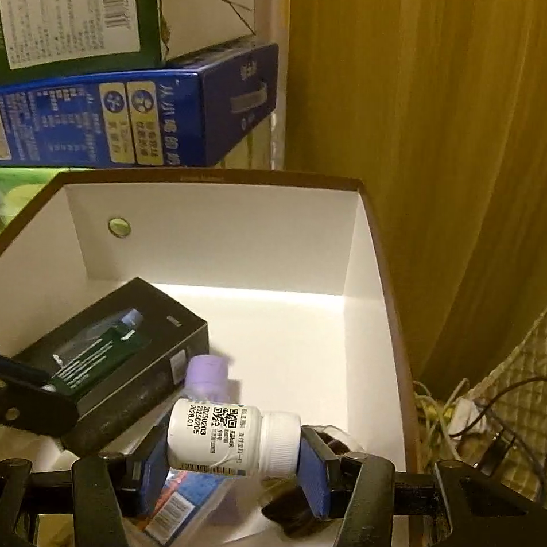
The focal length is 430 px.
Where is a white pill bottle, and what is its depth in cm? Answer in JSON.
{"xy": [212, 438], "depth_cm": 13.4}
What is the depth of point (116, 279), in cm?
39.7
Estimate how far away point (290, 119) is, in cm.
49.8
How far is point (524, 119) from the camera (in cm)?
42.2
